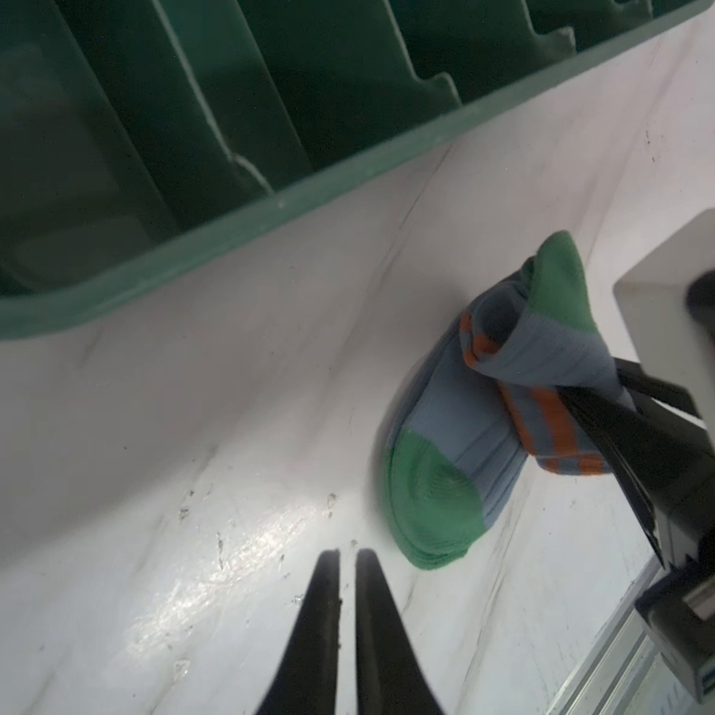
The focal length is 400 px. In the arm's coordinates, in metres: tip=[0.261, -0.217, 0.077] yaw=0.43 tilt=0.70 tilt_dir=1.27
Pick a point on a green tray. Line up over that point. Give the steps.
Green tray: pixel (215, 228)
Where the gripper would land: (256, 494)
Error right in the picture ~ -0.033 m
Error up in the picture ~ 0.069 m
Picture right, in the arm's axes = (cos(yaw), sin(yaw)) = (cos(0.43), sin(0.43)) = (0.909, 0.417)
Picture up, in the arm's axes = (-sin(yaw), cos(yaw)) = (-0.417, 0.909)
Move = error right * picture right + error up * picture up = -0.033 * (0.909, 0.417) + 0.069 * (-0.417, 0.909) = (-0.059, 0.049) m
New position = tip + move = (0.261, -0.217) + (-0.059, 0.049) = (0.202, -0.168) m
Length of the move = sqrt((-0.059)**2 + 0.049**2) = 0.077 m
Lined up before moving (within 0.02 m)? 0.077 >= 0.02, so no
